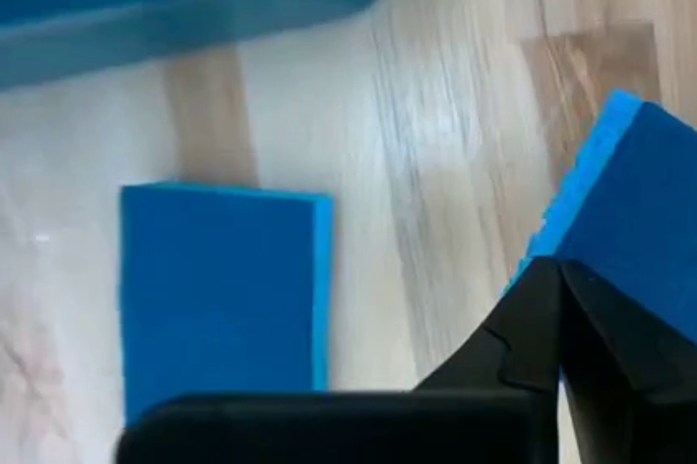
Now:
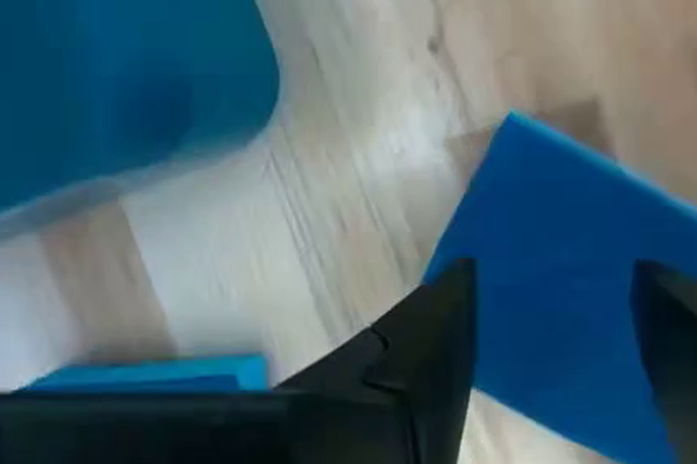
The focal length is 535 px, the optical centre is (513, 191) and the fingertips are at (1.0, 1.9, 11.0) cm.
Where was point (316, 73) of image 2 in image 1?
out of view
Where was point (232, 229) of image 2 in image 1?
[327, 86]
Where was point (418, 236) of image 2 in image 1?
[484, 118]
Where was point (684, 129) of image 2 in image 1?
out of view
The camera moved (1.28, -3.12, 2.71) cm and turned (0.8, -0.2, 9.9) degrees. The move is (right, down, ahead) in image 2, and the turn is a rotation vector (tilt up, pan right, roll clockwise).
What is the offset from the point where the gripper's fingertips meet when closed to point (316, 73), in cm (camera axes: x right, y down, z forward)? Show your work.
Same point in image 1: out of view, so can't triangulate
Estimated depth ~ 13.8 cm
Right of the camera = (x - centre x) * depth / focal length = (316 - 513) * 13.8 / 535 = -5.1 cm
Down from the camera = (y - centre y) * depth / focal length = (73 - 191) * 13.8 / 535 = -3.0 cm
From the fingertips = (right, down, depth) - fingertips = (-5.1, -3.0, 13.8) - (1.0, 1.9, 11.0) = (-6.1, -4.9, 2.8) cm
Between the fingers? no
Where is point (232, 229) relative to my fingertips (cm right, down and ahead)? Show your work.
Same point in image 1: (327, 86)
Lens distortion: small
Without the rotation = (327, 86) rotated by (-0.8, 0.2, -9.9) degrees = (315, 127)
Parallax in y = 127 - 229 = -102 px
Pixels from centre = 127 - 191 = -64 px
Depth = (focal length * move down - pixels from centre * move ahead) / parallax = (535 * (-3.12) - (-64) * 2.71) / (-102) = (-1669.2 - (-173.44)) / (-102) = -1495.76 / (-102) = 14.7 cm
Right of the camera = (x - centre x) * depth / focal length = (232 - 513) * 14.7 / 535 = -7.7 cm
Down from the camera = (y - centre y) * depth / focal length = (229 - 191) * 14.7 / 535 = 1.0 cm
From the fingertips = (right, down, depth) - fingertips = (-7.7, 1.0, 14.7) - (1.0, 1.9, 11.0) = (-8.7, -0.9, 3.7) cm
Between the fingers? no
